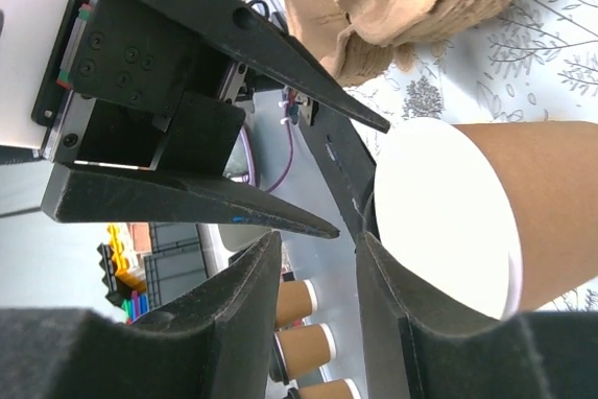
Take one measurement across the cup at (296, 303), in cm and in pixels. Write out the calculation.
Real span: about 6.9 cm
Edge pixels: (296, 280), (296, 320)
Span in the image = 320 - 280 = 40 px
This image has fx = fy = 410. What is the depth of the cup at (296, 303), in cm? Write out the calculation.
Depth = focal length * real span / span in the image = 410 * 6.9 / 40 = 70.7 cm
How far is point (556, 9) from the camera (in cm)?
19.0
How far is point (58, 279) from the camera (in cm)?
259.1
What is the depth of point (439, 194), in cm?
15.2
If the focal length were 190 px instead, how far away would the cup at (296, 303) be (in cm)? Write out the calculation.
Depth = focal length * real span / span in the image = 190 * 6.9 / 40 = 32.8 cm
